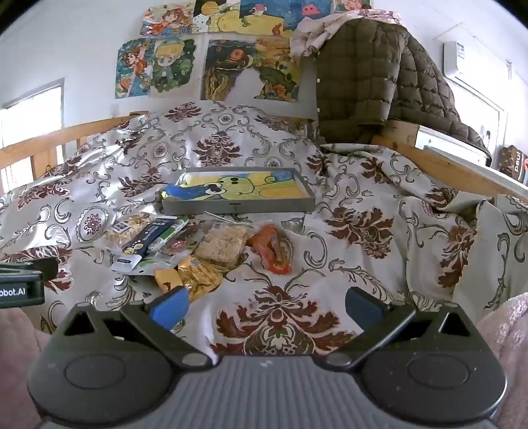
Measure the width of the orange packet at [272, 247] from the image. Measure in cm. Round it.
6cm

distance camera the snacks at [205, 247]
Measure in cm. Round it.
40cm

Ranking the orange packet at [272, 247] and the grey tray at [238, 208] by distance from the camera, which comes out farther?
the grey tray

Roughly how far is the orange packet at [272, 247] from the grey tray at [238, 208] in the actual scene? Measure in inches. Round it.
7in

